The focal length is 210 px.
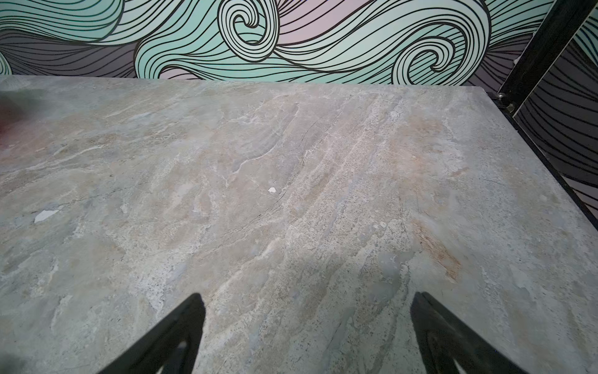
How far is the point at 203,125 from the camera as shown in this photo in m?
0.324

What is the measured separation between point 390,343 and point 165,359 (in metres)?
0.140

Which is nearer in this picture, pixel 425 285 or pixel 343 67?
pixel 425 285

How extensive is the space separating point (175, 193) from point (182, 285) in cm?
10.6

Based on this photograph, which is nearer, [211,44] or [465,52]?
[465,52]

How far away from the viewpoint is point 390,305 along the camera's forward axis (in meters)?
0.162

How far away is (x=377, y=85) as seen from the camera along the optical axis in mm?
382

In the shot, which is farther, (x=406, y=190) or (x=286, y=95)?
(x=286, y=95)

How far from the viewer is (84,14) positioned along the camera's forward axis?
401mm

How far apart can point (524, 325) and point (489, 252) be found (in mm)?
52

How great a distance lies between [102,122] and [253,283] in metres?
0.375

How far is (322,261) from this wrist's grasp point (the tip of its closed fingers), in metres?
0.094

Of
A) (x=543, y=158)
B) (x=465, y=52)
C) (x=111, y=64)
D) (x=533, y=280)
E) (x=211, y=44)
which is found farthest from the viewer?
(x=111, y=64)

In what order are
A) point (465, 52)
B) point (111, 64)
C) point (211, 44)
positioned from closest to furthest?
point (465, 52), point (211, 44), point (111, 64)

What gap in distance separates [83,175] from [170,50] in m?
0.294

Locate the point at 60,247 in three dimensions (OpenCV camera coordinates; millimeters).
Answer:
(-239, 57, 202)

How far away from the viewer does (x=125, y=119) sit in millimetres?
344

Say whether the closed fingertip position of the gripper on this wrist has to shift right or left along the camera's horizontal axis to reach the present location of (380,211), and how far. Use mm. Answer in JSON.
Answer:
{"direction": "right", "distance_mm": 75}

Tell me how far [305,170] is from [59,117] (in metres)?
0.435

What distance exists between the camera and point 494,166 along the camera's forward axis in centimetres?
24.8

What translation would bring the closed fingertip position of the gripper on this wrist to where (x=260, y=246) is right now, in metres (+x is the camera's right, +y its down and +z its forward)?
(-0.043, 0.004, 0.102)

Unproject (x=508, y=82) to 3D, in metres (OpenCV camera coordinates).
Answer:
(0.351, -0.167, 0.368)

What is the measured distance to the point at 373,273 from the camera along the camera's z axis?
178 millimetres

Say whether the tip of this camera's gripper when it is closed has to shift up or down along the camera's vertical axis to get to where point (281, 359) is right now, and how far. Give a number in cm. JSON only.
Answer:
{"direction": "down", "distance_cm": 6.2}

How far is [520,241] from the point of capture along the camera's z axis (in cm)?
19.0

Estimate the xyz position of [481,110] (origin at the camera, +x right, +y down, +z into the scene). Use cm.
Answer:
(26.3, -10.5, 31.9)

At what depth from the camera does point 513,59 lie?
1.154ft
